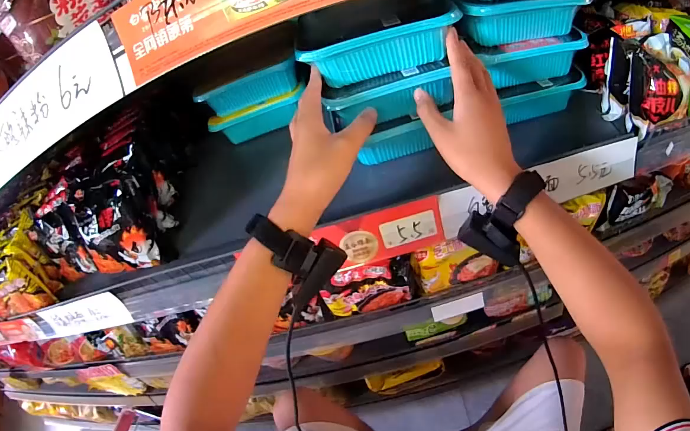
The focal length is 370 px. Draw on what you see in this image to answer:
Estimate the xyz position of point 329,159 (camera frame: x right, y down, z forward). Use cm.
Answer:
(-1.5, -5.1, 32.9)

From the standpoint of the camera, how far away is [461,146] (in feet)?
1.10

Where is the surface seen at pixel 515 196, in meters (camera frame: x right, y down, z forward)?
(0.161, -0.018, 0.319)

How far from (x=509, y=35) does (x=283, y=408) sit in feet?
2.59

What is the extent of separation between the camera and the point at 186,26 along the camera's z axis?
0.21 m

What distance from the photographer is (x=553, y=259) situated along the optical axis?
0.31 metres

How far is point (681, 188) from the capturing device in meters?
0.51

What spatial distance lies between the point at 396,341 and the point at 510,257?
19.93 inches

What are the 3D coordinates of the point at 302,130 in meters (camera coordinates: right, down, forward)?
(-0.042, -0.082, 0.345)

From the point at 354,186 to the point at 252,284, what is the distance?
226mm

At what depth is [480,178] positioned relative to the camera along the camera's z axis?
33.5 centimetres

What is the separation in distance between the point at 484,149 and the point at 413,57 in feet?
0.43

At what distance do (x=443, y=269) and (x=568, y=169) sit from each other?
247 mm

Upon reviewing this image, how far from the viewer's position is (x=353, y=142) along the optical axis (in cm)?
33.9

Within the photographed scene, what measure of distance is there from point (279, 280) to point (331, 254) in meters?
0.06

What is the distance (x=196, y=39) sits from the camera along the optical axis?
0.21 metres

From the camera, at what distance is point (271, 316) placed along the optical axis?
12.70 inches

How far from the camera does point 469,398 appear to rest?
1.02 m
